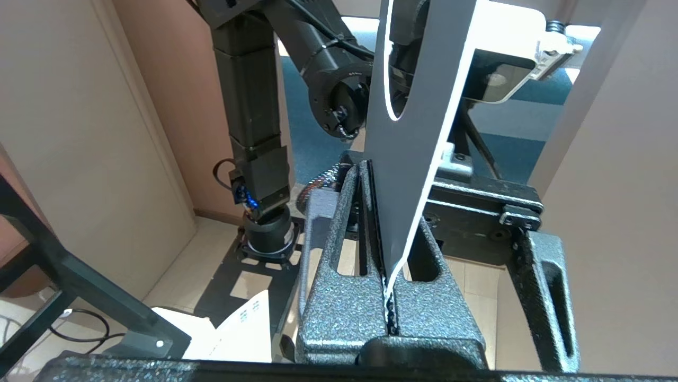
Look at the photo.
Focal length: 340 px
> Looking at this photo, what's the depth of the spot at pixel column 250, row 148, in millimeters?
477
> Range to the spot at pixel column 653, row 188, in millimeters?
463
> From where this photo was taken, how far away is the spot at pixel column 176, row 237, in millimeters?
1214
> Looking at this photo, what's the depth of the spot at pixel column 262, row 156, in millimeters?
499
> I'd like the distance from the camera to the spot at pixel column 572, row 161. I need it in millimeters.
784
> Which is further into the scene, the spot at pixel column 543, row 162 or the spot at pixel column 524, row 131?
spot at pixel column 524, row 131
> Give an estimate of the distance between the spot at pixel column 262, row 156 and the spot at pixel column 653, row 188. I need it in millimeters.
549
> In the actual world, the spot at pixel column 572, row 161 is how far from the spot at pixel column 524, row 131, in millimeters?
1271
